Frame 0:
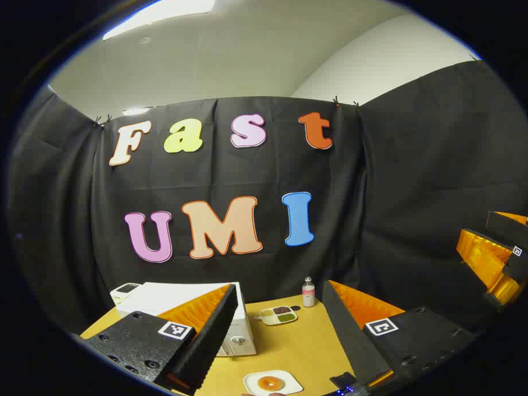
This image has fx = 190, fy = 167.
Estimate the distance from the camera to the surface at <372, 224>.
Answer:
About 874 mm
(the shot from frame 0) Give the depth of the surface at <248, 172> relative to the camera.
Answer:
About 862 mm
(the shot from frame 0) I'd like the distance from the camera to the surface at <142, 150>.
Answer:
About 834 mm
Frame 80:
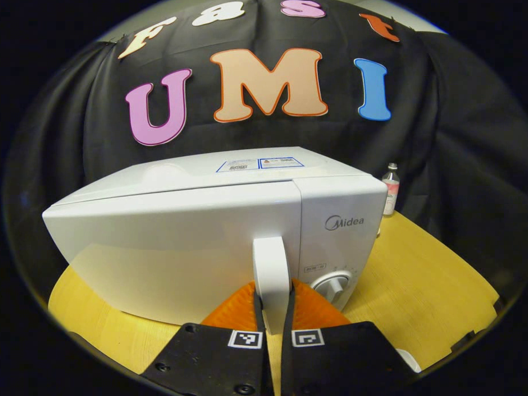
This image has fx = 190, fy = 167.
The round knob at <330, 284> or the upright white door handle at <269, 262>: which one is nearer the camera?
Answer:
The upright white door handle
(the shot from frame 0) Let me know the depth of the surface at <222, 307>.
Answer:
About 101 mm
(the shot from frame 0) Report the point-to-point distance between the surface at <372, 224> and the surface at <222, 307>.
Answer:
About 999 mm
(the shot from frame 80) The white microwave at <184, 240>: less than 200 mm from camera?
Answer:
Yes
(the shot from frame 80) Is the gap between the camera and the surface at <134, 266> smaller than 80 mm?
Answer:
No
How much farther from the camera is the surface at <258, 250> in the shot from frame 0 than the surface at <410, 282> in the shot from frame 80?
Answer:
578 mm
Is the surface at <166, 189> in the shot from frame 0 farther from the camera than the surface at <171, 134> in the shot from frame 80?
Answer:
Yes
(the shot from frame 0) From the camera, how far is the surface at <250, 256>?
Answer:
About 811 mm
